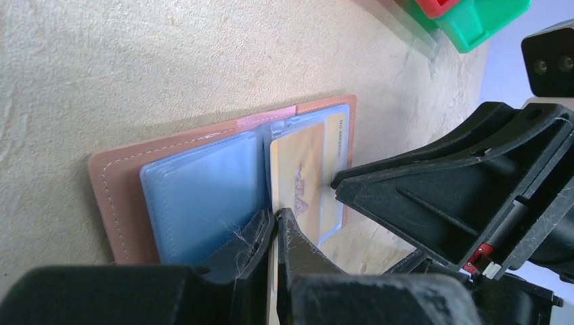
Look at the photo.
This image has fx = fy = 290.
- The spot at (388, 247) or the spot at (403, 219), which one's closer?
= spot at (403, 219)
- How far away does the spot at (469, 267) sit from the point where this was shot (inches)? Just the number.
= 6.5
- Is the spot at (291, 86) less than 2.7 in from the camera?
= no
- I need to know if the spot at (19, 38) is closer than 4.8 in to the camera.
= yes
- Which one is less deep in the scene, the spot at (390, 142) or the spot at (522, 158)?
= spot at (522, 158)
